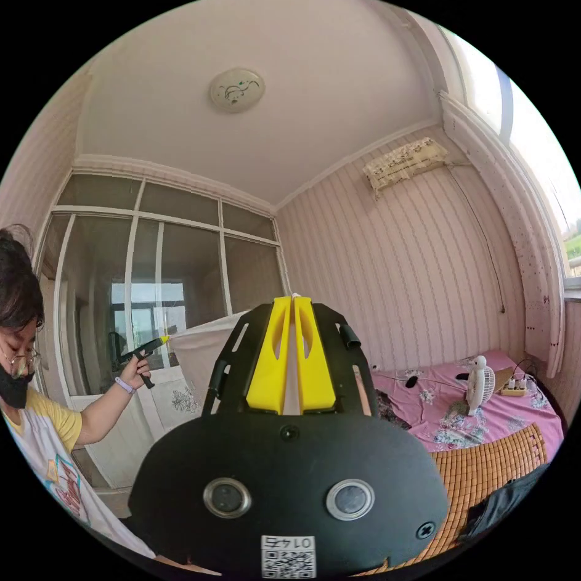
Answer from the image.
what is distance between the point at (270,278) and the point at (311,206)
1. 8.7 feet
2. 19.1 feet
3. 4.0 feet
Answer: 3. 4.0 feet
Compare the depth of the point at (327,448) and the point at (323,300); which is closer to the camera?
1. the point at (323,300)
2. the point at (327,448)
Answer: 2. the point at (327,448)
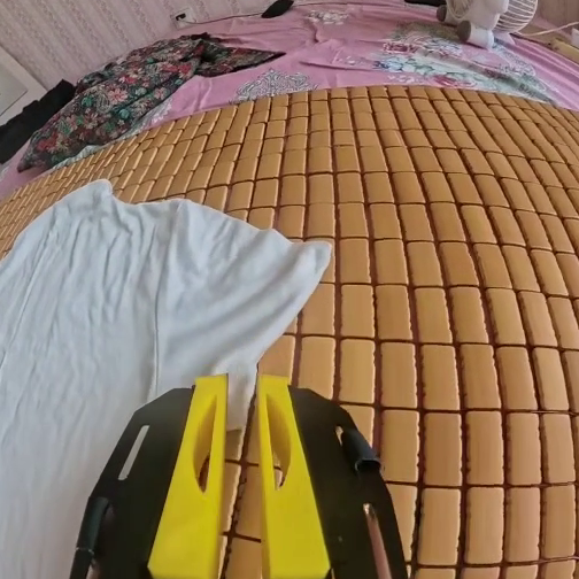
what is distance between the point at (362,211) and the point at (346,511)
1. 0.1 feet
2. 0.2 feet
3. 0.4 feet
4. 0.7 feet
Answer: 4. 0.7 feet
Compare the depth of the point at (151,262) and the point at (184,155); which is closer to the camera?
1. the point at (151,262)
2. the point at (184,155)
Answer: 1. the point at (151,262)
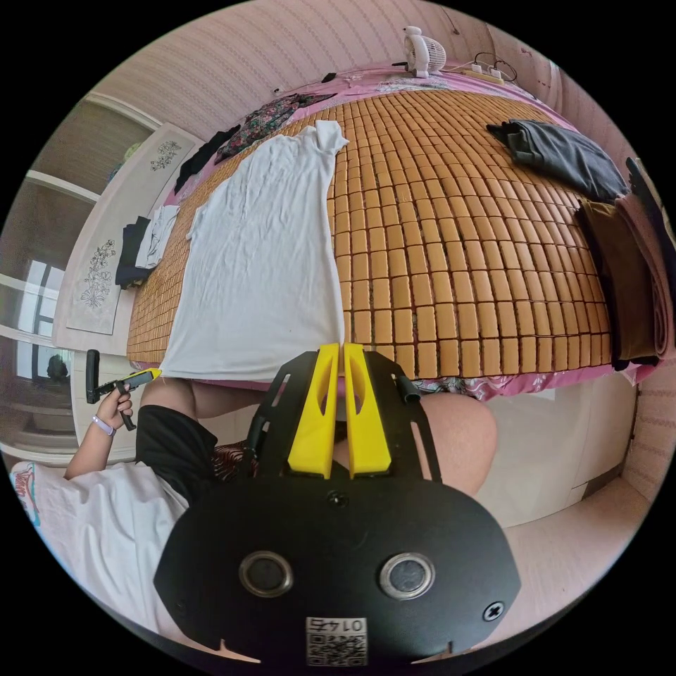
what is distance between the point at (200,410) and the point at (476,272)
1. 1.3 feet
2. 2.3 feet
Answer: 2. 2.3 feet
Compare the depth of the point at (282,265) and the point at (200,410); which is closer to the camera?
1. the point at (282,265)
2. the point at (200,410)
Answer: 1. the point at (282,265)
